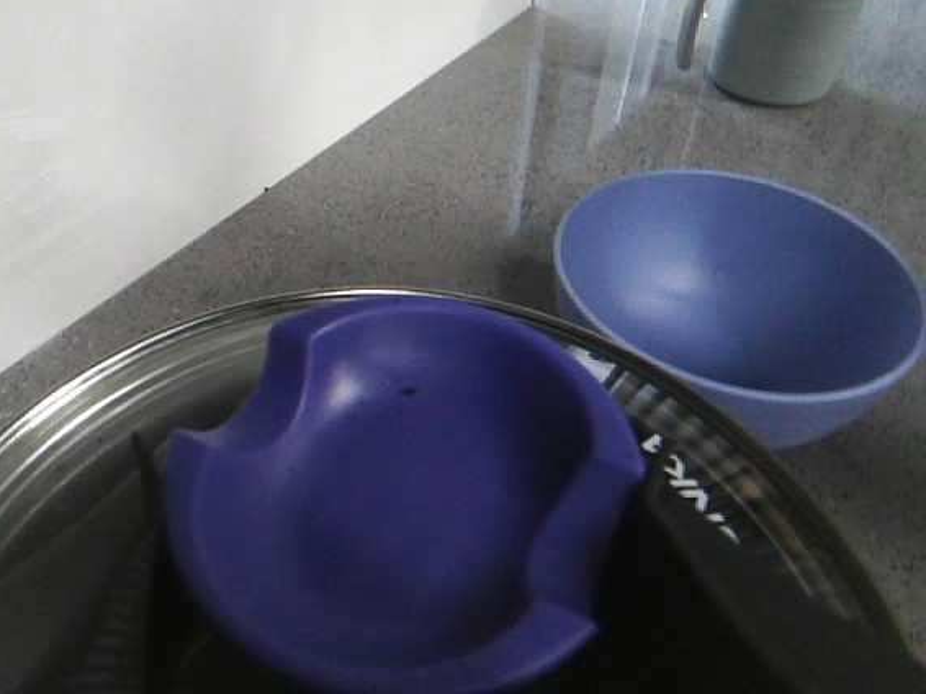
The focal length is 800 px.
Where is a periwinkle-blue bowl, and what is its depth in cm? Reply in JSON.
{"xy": [738, 280], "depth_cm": 40.5}
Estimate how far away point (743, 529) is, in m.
0.167
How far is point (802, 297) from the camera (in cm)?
38.9
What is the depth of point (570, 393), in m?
0.107
